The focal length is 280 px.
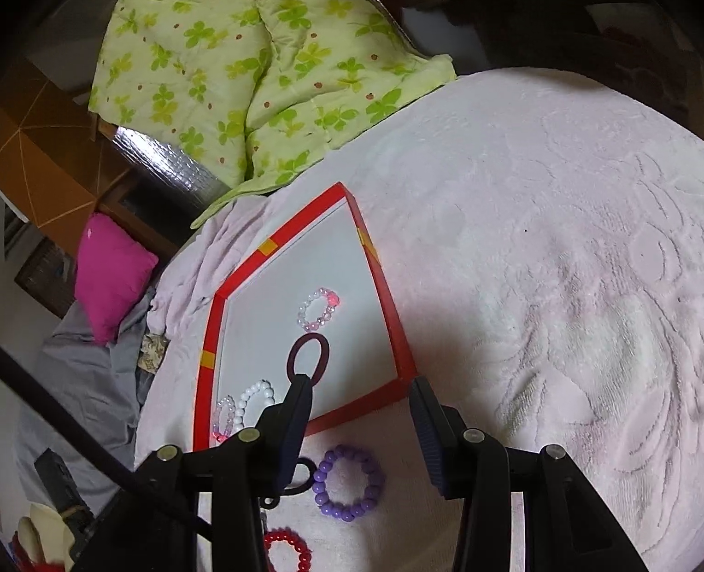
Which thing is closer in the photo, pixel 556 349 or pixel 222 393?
pixel 556 349

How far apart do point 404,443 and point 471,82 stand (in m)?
0.584

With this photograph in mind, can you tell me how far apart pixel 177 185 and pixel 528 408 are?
1.202 m

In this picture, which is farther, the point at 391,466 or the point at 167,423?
the point at 167,423

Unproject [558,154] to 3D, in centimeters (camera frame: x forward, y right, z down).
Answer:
(20.1, 20.1, -13.5)

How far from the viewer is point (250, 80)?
62.2 cm

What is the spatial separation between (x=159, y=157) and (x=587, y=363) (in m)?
1.229

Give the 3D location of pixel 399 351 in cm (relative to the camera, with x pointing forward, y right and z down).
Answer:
(18.1, 3.1, 4.3)

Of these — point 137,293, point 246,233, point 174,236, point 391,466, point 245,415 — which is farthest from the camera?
point 174,236

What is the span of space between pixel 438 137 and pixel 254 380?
0.383 meters

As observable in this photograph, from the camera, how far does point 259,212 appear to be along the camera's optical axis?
1.906ft

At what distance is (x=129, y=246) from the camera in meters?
0.686

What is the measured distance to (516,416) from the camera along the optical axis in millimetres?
122

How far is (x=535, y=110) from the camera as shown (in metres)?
0.253

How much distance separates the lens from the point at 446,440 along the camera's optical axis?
7.2 cm

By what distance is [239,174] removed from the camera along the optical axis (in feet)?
2.639

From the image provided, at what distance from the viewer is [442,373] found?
168mm
